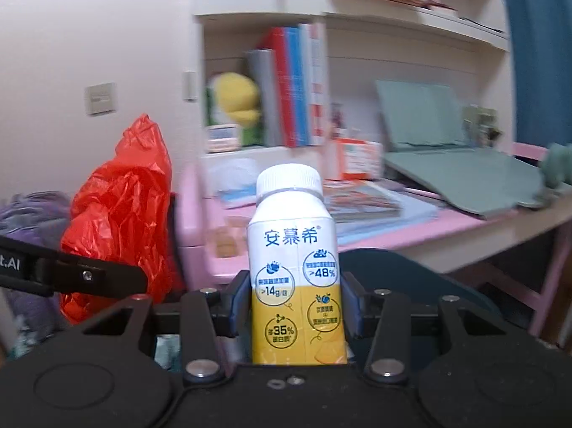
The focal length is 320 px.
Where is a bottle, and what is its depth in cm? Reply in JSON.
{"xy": [297, 317], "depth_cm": 11.4}
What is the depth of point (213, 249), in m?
0.412
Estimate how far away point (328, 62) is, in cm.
89.2
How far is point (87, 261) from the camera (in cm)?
11.5
